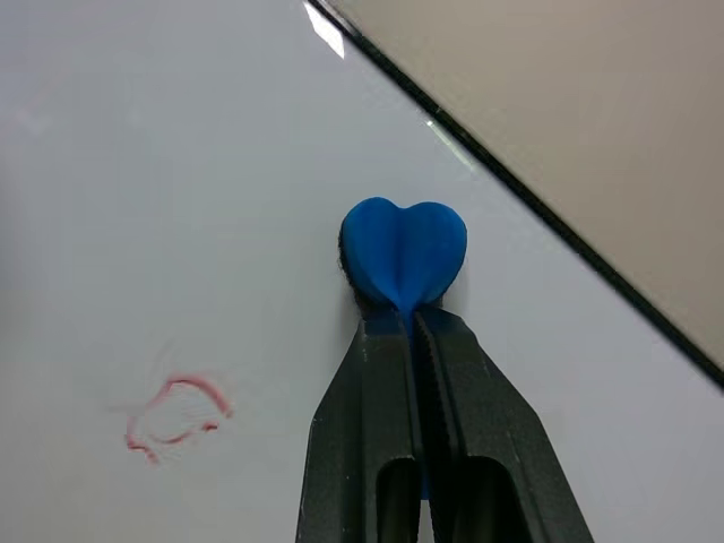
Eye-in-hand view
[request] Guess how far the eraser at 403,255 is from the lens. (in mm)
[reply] 99
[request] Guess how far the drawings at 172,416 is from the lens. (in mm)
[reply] 117
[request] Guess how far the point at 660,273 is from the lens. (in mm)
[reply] 106
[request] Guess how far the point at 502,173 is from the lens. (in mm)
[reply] 113
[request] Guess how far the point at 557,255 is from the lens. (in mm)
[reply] 109
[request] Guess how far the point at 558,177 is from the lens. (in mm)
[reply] 111
